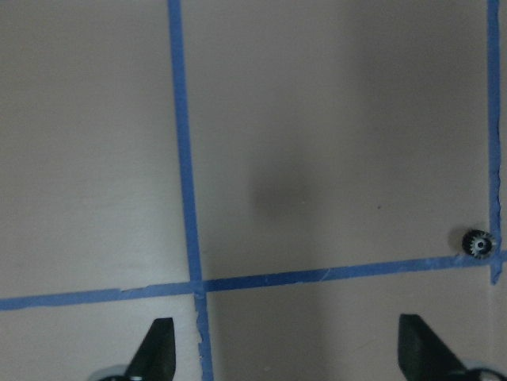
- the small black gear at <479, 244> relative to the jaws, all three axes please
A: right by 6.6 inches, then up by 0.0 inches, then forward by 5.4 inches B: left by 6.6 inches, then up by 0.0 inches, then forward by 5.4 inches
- A
